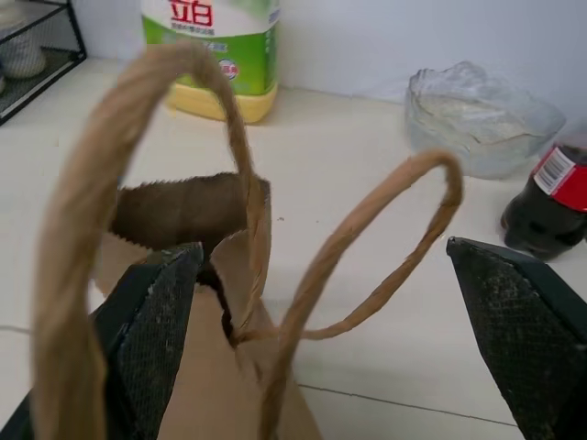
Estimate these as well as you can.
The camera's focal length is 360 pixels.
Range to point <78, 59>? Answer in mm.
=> approx. 502 millimeters
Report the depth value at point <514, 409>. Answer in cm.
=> approx. 7.2 centimeters
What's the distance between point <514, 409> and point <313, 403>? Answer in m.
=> approx. 0.170 meters
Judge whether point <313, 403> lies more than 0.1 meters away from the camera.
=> yes
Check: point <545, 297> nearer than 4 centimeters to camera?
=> no
